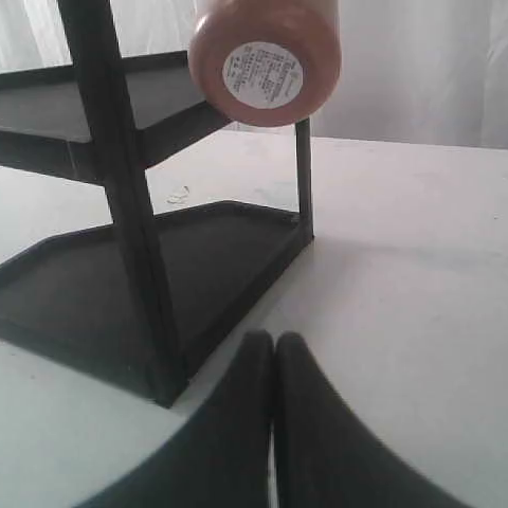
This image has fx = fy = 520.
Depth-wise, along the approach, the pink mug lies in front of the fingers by 19.5 cm.
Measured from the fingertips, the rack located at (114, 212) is 18.6 cm away.
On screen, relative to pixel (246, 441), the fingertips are higher.
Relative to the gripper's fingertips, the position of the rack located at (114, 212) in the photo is higher.
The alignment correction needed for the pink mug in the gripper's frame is 0.1 cm left and 6.1 cm up.
